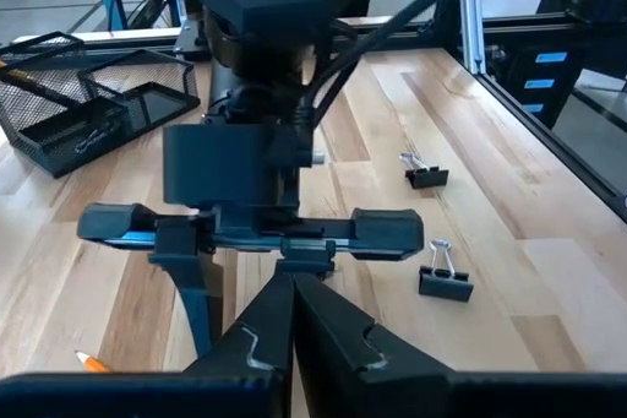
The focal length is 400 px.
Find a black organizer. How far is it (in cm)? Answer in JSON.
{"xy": [70, 118], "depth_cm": 45.3}
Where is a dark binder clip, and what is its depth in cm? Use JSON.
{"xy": [426, 177], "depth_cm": 36.2}
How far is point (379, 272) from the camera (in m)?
0.293
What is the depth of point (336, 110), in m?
0.485
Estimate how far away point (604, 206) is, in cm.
33.4
